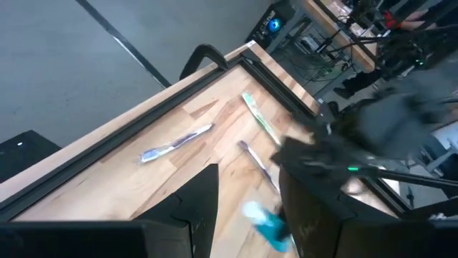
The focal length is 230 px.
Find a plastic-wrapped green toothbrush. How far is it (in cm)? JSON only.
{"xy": [247, 97], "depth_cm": 64.2}
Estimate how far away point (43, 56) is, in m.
1.30
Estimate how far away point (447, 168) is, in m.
2.19
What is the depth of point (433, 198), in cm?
248.7
